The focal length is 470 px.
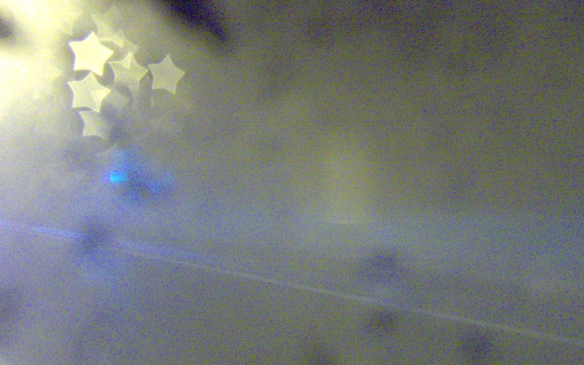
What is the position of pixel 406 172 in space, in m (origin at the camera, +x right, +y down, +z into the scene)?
(1.73, -0.15, 7.08)

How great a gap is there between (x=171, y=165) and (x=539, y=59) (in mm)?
8242

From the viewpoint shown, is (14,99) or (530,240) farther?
(14,99)

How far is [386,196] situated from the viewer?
7292 mm

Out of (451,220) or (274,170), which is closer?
(451,220)

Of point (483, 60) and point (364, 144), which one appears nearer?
point (483, 60)

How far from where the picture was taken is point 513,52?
591 cm

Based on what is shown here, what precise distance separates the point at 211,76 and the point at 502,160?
6238 millimetres

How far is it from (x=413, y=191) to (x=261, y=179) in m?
3.34

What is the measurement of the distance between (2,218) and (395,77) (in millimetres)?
14496

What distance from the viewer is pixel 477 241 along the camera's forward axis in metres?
6.23

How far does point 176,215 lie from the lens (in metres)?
11.0

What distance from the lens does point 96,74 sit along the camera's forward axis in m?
13.0

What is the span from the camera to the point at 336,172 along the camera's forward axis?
313 inches

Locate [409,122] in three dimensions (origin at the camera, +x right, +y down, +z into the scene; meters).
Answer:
(1.77, -0.88, 7.05)

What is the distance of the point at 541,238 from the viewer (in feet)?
18.7

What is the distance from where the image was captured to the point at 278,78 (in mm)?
8770

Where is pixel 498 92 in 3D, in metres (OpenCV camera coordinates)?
(2.73, -1.15, 6.12)

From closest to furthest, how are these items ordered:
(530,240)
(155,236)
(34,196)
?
1. (530,240)
2. (155,236)
3. (34,196)

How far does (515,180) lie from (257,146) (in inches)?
193

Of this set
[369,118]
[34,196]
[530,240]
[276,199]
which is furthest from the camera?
[34,196]

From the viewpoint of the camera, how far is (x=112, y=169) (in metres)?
13.3

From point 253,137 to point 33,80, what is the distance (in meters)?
10.3
